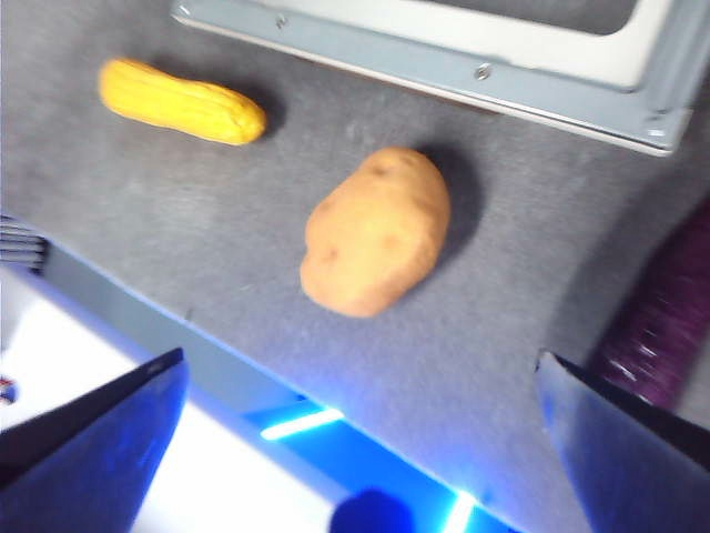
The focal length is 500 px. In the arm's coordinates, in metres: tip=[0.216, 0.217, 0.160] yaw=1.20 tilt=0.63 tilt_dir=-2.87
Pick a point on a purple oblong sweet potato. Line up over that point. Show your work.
Purple oblong sweet potato: at (666, 322)
Going straight down, the gripper lands at: (472, 344)
Offset right in the picture: about 0.085 m
Offset up in the picture: about 0.011 m
Picture right, in the arm's axes = (cos(yaw), sin(yaw)) = (cos(1.20), sin(1.20)) = (0.362, 0.932)
Picture up, in the arm's axes = (-sin(yaw), cos(yaw)) = (-0.932, 0.362)
Move = offset right * picture right + offset up * picture up = 0.085 * (0.362, 0.932) + 0.011 * (-0.932, 0.362) = (0.021, 0.083) m
Goal = tip + move = (0.216, 0.217) + (0.021, 0.083) = (0.237, 0.300) m
Distance to move = sqrt(0.021^2 + 0.083^2) = 0.086 m
Lined up to begin with (within 0.02 m)? 0.086 >= 0.02, so no
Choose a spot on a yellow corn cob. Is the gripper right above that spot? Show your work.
Yellow corn cob: at (183, 102)
Going straight down, the gripper lands at: (472, 344)
Offset right in the picture: about -0.171 m
Offset up in the picture: about 0.147 m
Picture right, in the arm's axes = (cos(yaw), sin(yaw)) = (cos(1.20), sin(1.20)) = (0.362, 0.932)
Picture up, in the arm's axes = (-sin(yaw), cos(yaw)) = (-0.932, 0.362)
Move = offset right * picture right + offset up * picture up = -0.171 * (0.362, 0.932) + 0.147 * (-0.932, 0.362) = (-0.199, -0.106) m
Goal = tip + move = (0.216, 0.217) + (-0.199, -0.106) = (0.017, 0.111) m
Distance to move = sqrt((-0.199)^2 + (-0.106)^2) = 0.225 m
Lined up (within 0.02 m)? 0.225 >= 0.02, so no
